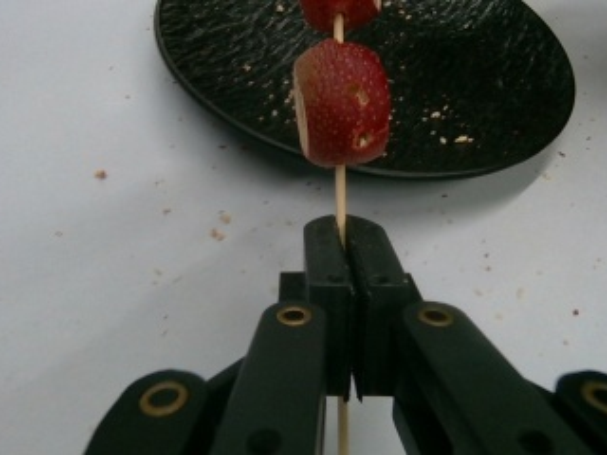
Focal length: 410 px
Question: how far away is the surface at (289, 150) from the camera in this shot
Answer: 150 mm.

Question: Camera-to-surface at (2, 165) range?
Answer: 159 mm.

Question: What distance is there between the surface at (435, 150) and the surface at (2, 165)?
Answer: 172 mm.

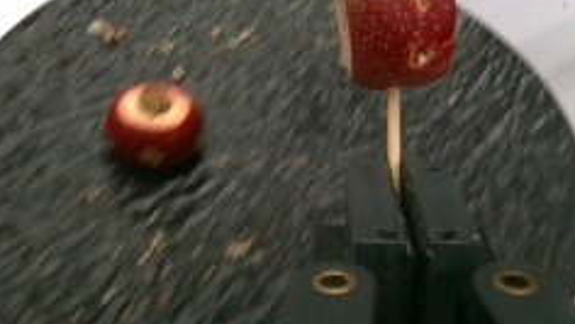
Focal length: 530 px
Question: how far away is the surface at (400, 235) from the camera in this shot
Answer: 79 mm.

Question: Camera-to-surface at (291, 308) range?
Answer: 67 mm.

Question: What distance is there between the surface at (257, 42) and the surface at (81, 198)?
Answer: 98 mm.

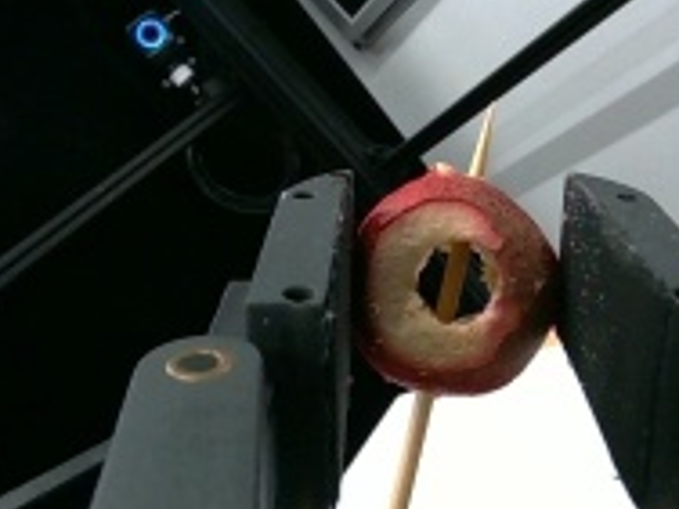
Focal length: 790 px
Question: how far away is the surface at (326, 355) from the camera in this shot
Answer: 78 mm.

Question: Camera-to-surface at (312, 481) range?
Answer: 81 mm.

Question: What distance is there between the surface at (312, 481) and the surface at (326, 37)?
Answer: 1818 mm.

